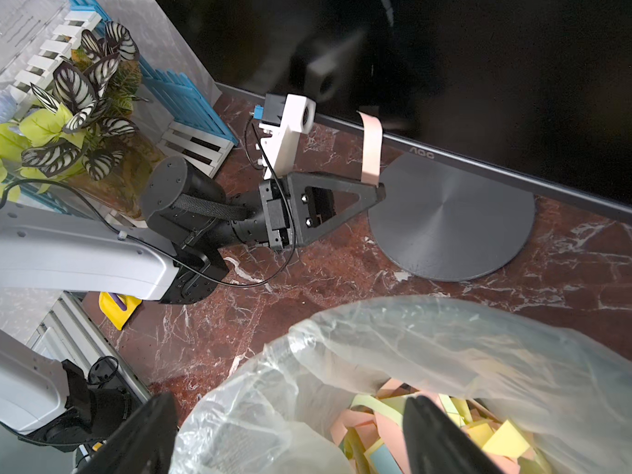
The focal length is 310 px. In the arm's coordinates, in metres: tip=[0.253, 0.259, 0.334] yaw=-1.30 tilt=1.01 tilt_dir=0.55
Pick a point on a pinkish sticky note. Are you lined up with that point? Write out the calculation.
Pinkish sticky note: at (390, 431)
Going straight down, the gripper lands at: (402, 407)
Error right in the picture: about -0.006 m
Error up in the picture: about -0.019 m
Picture right, in the arm's axes = (cos(yaw), sin(yaw)) = (cos(-1.30), sin(-1.30)) = (0.267, -0.964)
Picture up, in the arm's axes = (-sin(yaw), cos(yaw)) = (0.964, 0.267)
Move = error right * picture right + error up * picture up = -0.006 * (0.267, -0.964) + (-0.019) * (0.964, 0.267) = (-0.020, 0.001) m
Goal = tip + move = (0.253, 0.259) + (-0.020, 0.001) = (0.233, 0.260) m
Distance to move = sqrt((-0.020)^2 + 0.001^2) = 0.02002 m
Lined up (within 0.02 m)? 0.02002 >= 0.02, so no
